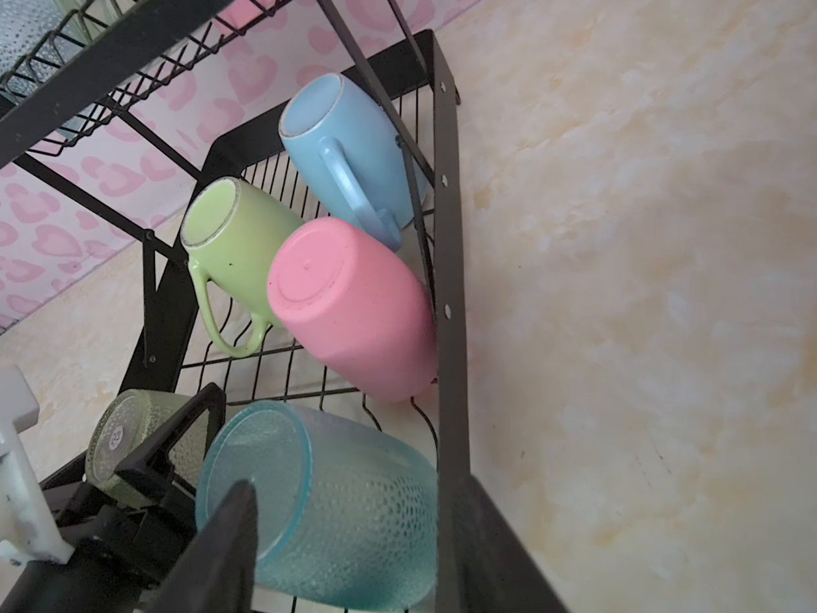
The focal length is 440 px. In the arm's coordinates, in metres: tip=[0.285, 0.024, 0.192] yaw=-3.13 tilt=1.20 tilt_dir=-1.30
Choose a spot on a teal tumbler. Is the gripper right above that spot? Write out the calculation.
Teal tumbler: at (336, 511)
Spot straight below the gripper: (555, 567)
Error right in the image ~ -0.049 m
Error up in the image ~ 0.011 m
Image right, in the arm's axes = (cos(yaw), sin(yaw)) = (cos(-3.13), sin(-3.13)) = (-1.000, -0.012)
Image up, in the arm's axes = (-sin(yaw), cos(yaw)) = (0.012, -1.000)
Move = error right * image right + error up * image up = -0.049 * (-1.000, -0.012) + 0.011 * (0.012, -1.000) = (0.049, -0.010) m
Goal = tip + move = (0.285, 0.024) + (0.049, -0.010) = (0.334, 0.014) m
Distance to move = sqrt(0.049**2 + (-0.010)**2) = 0.050 m
Lined up (within 0.02 m)? 0.050 >= 0.02, so no
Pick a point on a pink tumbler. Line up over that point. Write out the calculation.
Pink tumbler: at (349, 308)
Spot straight below the gripper: (555, 567)
Error right in the image ~ -0.044 m
Error up in the image ~ 0.094 m
Image right, in the arm's axes = (cos(yaw), sin(yaw)) = (cos(-3.13), sin(-3.13)) = (-1.000, -0.012)
Image up, in the arm's axes = (-sin(yaw), cos(yaw)) = (0.012, -1.000)
Move = error right * image right + error up * image up = -0.044 * (-1.000, -0.012) + 0.094 * (0.012, -1.000) = (0.045, -0.093) m
Goal = tip + move = (0.285, 0.024) + (0.045, -0.093) = (0.330, -0.069) m
Distance to move = sqrt(0.045**2 + (-0.093)**2) = 0.103 m
Lined up already (within 0.02 m)? 0.103 >= 0.02, so no
